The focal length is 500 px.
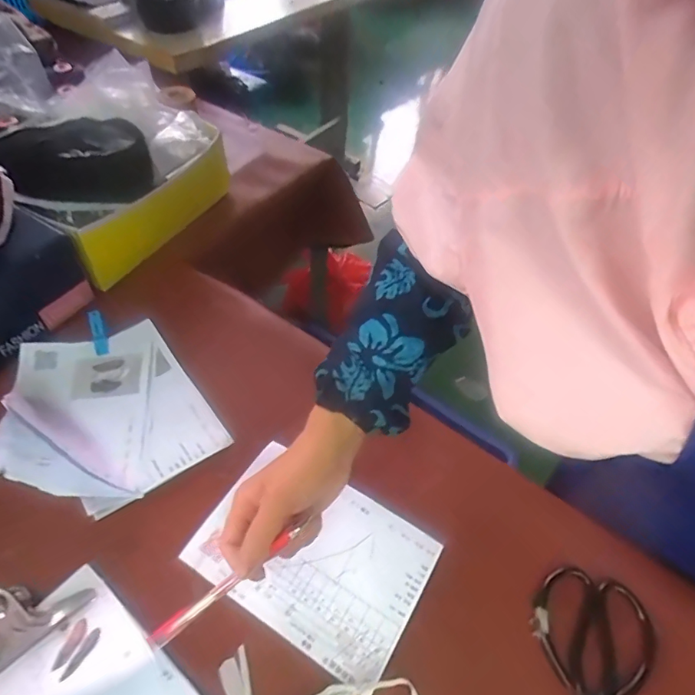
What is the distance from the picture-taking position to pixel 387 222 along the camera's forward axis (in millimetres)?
2173

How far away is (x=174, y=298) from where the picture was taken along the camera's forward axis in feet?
2.203

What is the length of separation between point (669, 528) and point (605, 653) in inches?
4.89

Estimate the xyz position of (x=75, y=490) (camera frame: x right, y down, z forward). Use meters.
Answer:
(-0.265, 0.139, 0.485)

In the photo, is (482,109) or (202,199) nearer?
(482,109)

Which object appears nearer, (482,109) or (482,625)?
(482,109)

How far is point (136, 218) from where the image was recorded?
2.274ft

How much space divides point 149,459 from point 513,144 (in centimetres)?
46.6

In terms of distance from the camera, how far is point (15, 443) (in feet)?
1.662

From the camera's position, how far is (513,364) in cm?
31.3

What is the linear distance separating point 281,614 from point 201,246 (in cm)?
56.8

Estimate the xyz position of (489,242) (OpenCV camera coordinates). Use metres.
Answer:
(0.087, -0.065, 0.305)

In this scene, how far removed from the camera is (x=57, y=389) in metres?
0.583

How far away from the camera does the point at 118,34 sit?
4.265ft

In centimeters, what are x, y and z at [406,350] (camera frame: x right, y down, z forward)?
(5.1, 0.3, 42.8)

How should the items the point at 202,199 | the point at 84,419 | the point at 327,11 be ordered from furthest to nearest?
1. the point at 327,11
2. the point at 202,199
3. the point at 84,419

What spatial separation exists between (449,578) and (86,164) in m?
0.670

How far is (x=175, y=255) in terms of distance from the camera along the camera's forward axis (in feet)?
2.478

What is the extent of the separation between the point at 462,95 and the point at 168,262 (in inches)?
22.16

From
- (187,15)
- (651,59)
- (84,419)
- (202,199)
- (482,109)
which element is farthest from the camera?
(187,15)

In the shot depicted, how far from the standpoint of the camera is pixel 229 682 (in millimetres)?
414

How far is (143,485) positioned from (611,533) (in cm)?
48.6
